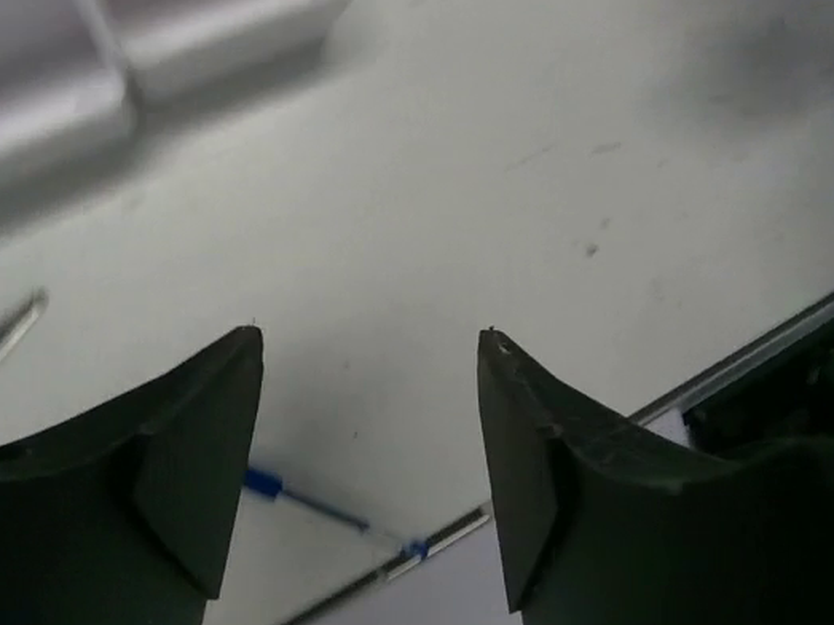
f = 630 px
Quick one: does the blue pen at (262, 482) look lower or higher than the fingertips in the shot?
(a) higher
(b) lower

(b)

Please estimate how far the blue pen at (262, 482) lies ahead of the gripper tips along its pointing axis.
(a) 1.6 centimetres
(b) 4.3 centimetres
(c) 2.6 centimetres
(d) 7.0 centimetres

(c)

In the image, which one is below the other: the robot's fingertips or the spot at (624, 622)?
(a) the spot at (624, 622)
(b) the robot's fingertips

(a)

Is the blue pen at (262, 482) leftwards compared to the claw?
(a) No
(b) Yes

(b)

